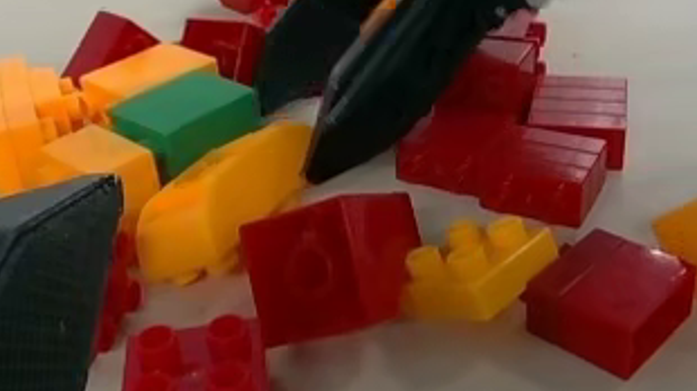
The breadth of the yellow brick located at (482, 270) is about 0.9 inches.
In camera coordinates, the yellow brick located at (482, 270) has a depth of 8.6 inches.
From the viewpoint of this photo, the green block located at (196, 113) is 10.7 inches away.
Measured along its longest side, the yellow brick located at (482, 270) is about 1.3 inches.
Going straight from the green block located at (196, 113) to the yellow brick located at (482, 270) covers 4.1 inches.
